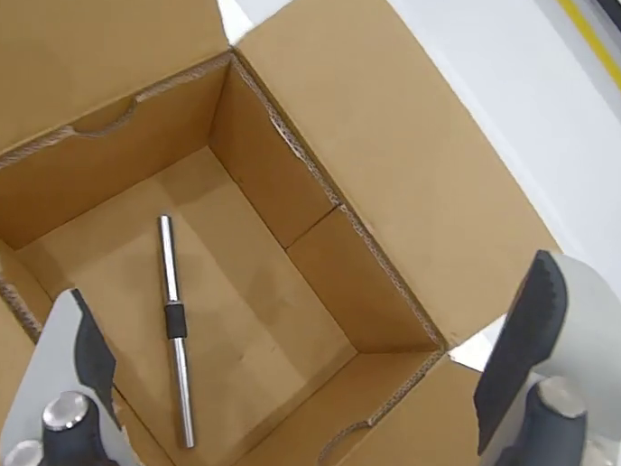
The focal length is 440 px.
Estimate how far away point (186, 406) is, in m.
0.41
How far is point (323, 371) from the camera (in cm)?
47.4
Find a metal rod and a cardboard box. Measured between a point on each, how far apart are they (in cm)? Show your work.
Metal rod: pixel (176, 317), depth ≈ 42.2 cm
Cardboard box: pixel (40, 49), depth ≈ 25.5 cm
Offset across the image ≈ 19.0 cm
Depth offset = 42.2 - 25.5 = 16.7 cm
Total distance = √(offset across the image² + depth offset²) = √(19.0² + 16.7²) = 25.3 cm
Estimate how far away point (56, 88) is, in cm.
27.3
